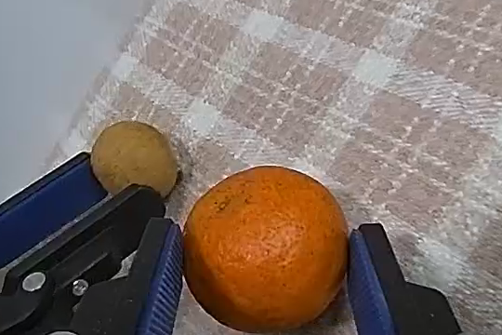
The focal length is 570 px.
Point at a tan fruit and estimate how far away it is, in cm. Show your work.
Location: (131, 156)
Edge pixels: (90, 153), (179, 164)
Size in the image = √((179 − 90)² + (164 − 153)²) = 90 px
Physical size ≈ 2.9 cm
Depth = focal length × physical size / size in the image = 570 × 2.9 / 90 = 18.4 cm
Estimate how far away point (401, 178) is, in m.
0.139
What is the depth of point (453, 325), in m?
0.083
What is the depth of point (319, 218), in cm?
11.3
